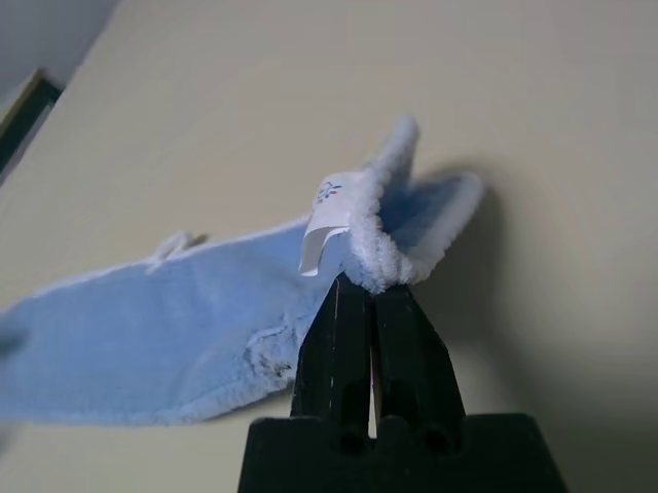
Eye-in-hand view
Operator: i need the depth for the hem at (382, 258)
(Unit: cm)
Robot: 11.4 centimeters
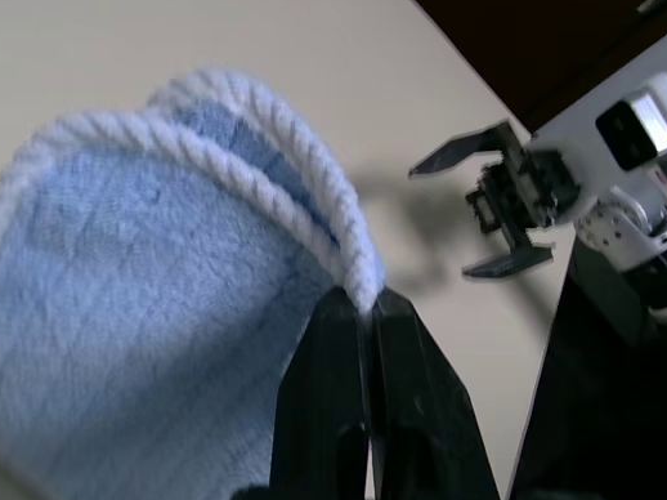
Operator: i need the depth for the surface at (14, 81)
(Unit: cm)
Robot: 26.9 centimeters
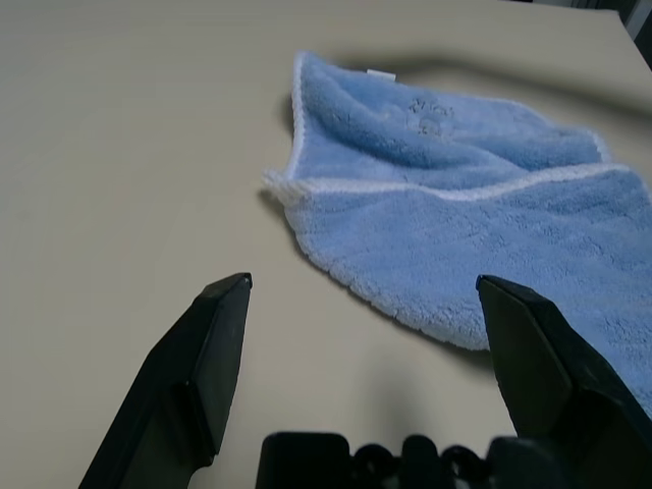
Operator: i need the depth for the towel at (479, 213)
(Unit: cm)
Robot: 21.7 centimeters
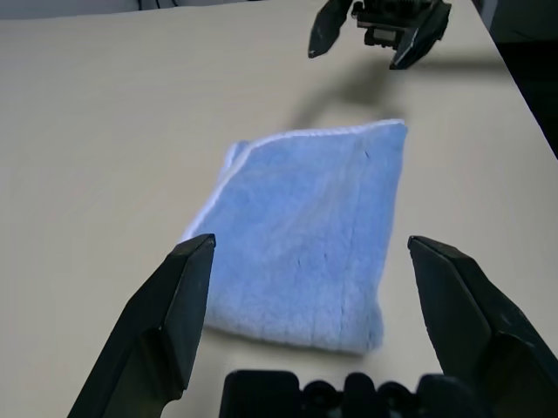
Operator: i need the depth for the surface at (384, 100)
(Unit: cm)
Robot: 38.8 centimeters
